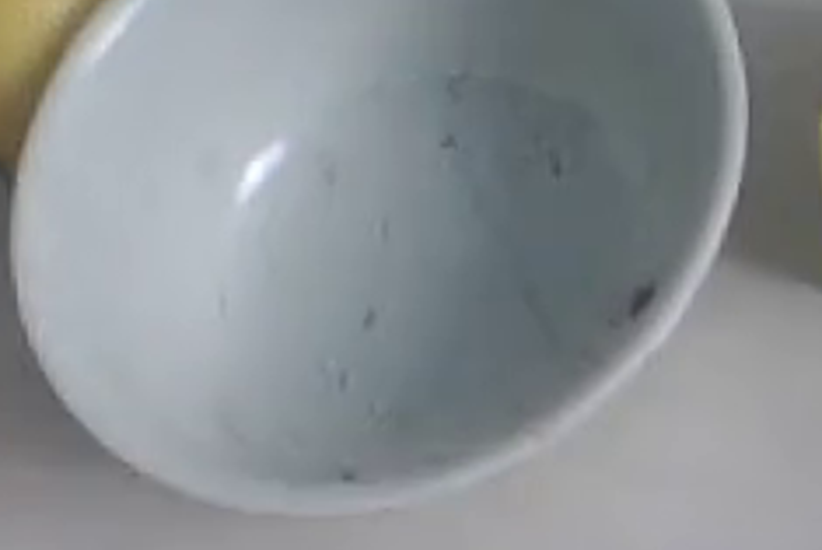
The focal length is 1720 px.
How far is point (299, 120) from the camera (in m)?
0.338
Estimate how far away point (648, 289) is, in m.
0.302
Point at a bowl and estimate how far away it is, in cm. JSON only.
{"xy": [379, 173], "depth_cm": 33.3}
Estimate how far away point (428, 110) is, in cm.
33.4
